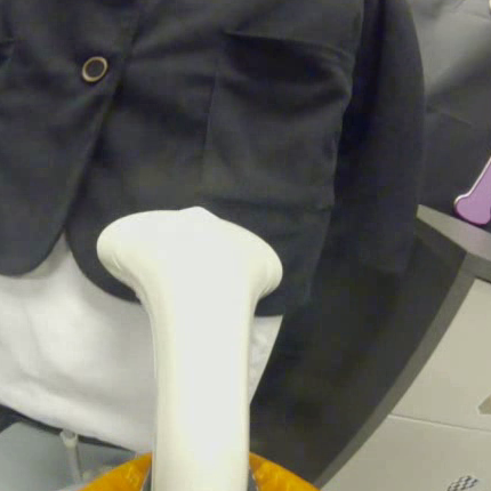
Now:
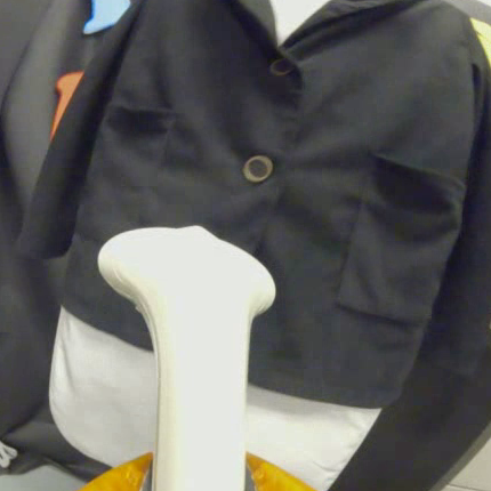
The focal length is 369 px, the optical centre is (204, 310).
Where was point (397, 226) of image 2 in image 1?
[263, 100]
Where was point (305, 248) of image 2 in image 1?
[155, 138]
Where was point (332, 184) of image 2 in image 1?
[178, 67]
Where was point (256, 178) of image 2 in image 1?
[93, 78]
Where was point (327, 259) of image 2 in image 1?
[179, 148]
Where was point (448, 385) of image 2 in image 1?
[374, 290]
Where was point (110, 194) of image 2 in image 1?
out of view
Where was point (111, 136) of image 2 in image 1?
out of view
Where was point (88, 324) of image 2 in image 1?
out of view
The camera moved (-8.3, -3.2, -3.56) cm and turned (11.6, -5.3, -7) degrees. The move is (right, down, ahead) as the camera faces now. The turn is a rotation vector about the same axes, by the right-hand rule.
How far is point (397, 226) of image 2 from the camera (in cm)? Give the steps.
Same point in image 1: (263, 100)
Lens distortion: too large to triangulate
Estimated depth ≈ 26.9 cm
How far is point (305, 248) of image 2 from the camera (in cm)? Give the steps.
Same point in image 1: (155, 138)
Lens distortion: too large to triangulate
Estimated depth ≈ 29.3 cm
